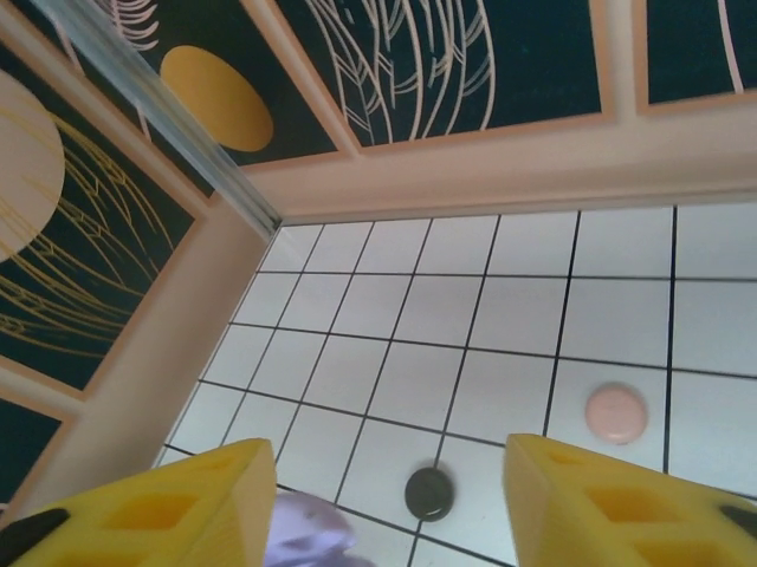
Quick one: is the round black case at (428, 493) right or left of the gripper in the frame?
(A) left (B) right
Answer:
B
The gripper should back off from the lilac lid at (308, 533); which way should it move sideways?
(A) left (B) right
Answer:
B
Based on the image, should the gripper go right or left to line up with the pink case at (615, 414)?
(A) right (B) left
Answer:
A
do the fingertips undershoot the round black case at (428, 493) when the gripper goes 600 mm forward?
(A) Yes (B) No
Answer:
B
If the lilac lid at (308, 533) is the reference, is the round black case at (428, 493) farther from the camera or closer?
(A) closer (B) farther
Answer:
B
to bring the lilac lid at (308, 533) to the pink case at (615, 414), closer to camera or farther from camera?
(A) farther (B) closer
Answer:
A
